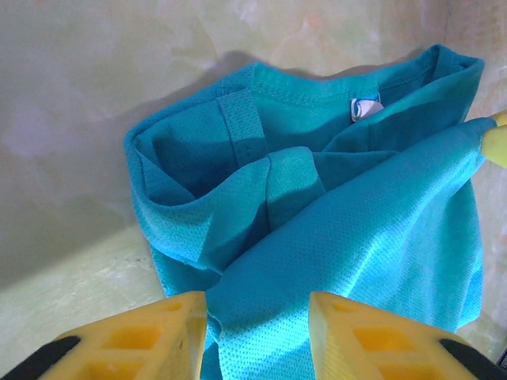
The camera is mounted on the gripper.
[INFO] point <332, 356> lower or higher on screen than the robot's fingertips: lower
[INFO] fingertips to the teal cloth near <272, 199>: 3.8 cm
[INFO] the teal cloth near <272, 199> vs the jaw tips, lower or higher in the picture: higher
